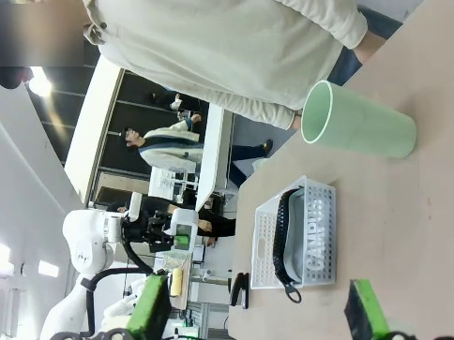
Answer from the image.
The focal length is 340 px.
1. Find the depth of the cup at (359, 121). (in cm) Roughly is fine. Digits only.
42
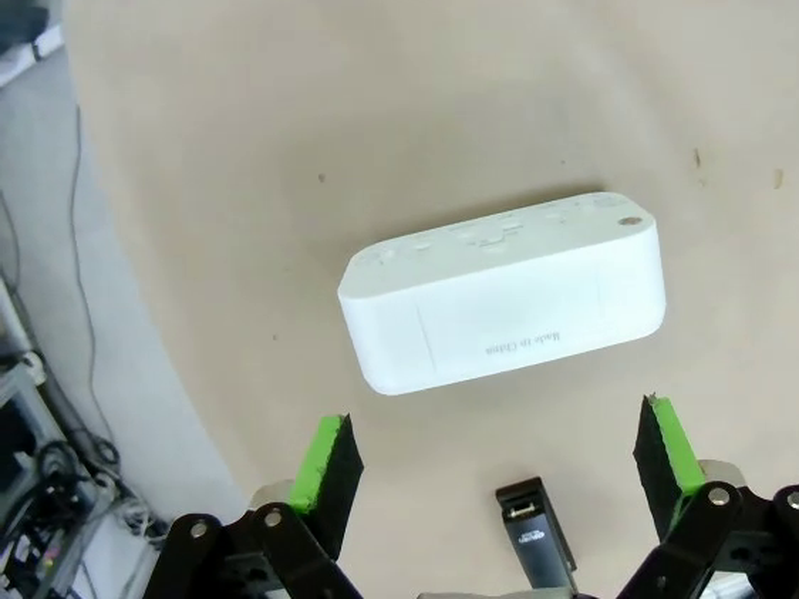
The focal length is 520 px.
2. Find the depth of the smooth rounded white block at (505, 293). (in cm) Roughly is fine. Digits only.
20
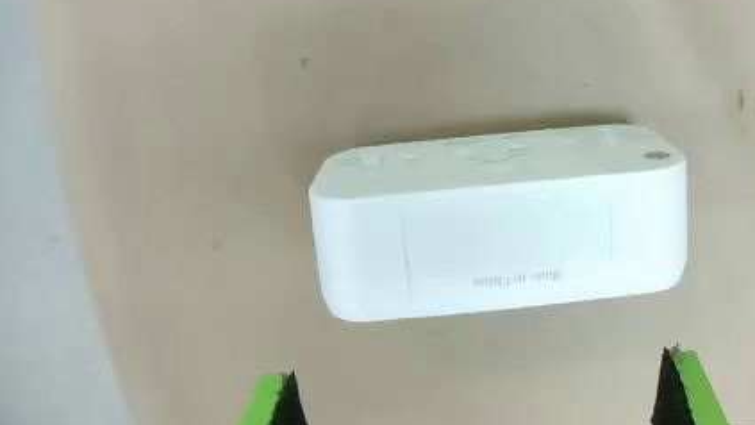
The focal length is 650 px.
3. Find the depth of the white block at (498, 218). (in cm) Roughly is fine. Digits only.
21
